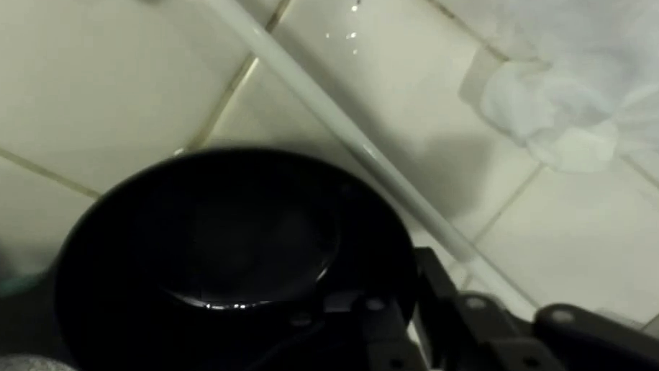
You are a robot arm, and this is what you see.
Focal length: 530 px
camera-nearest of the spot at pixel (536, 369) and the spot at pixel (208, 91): the spot at pixel (536, 369)
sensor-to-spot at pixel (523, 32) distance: 0.17 m
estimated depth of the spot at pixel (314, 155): 0.18 m
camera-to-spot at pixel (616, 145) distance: 0.18 m
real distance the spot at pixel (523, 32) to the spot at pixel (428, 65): 0.03 m
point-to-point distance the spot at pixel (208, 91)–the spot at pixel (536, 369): 0.12 m
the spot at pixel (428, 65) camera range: 0.18 m
